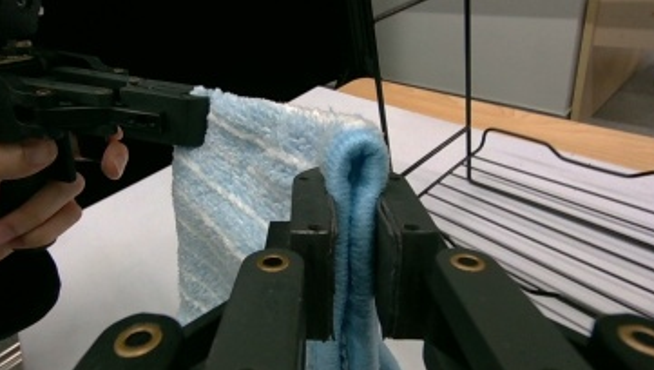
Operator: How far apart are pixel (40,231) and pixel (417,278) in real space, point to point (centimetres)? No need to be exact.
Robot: 22 cm.
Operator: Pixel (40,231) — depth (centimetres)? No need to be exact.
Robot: 21 cm.
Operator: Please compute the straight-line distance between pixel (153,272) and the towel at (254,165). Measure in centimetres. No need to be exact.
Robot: 28 cm.
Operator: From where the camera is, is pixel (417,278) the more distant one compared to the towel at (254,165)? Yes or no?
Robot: No.
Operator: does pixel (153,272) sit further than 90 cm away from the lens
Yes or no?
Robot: No.
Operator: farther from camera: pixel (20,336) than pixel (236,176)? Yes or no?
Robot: Yes.
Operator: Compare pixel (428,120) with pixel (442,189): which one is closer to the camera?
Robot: Pixel (442,189).
